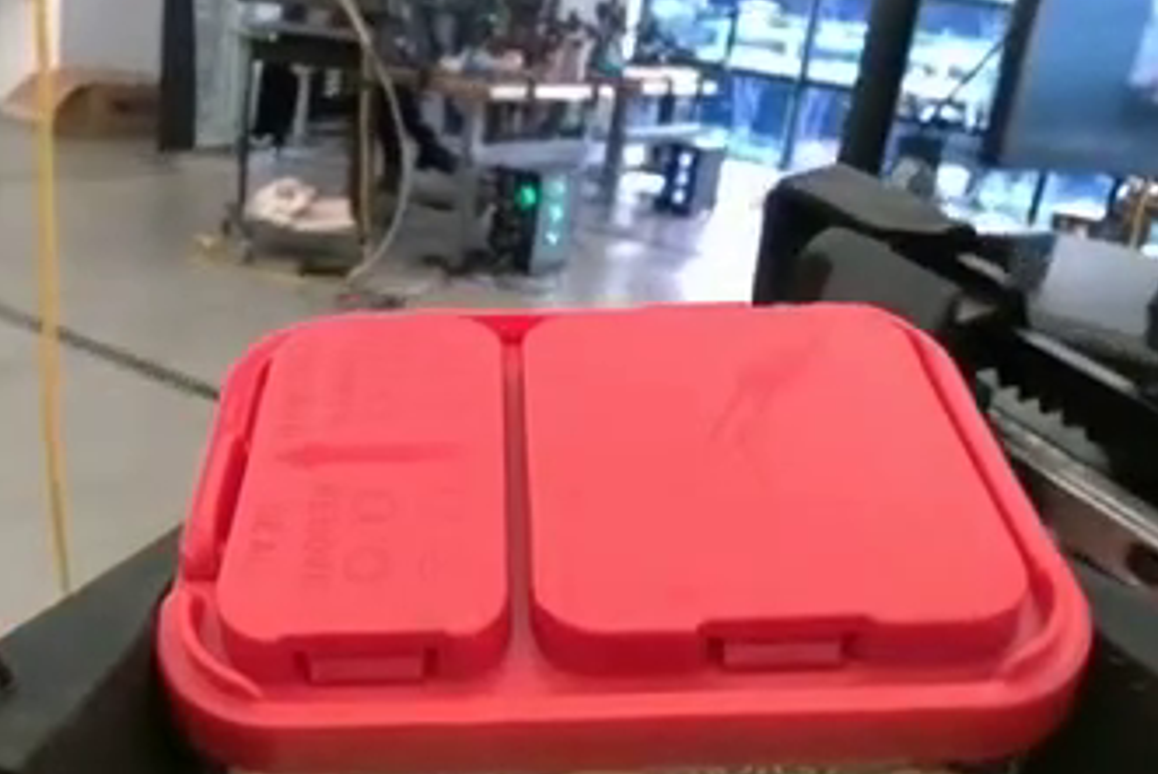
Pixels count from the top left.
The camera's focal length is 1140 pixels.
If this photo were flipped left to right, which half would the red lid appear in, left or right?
Right.
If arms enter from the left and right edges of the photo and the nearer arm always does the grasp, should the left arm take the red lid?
Yes.
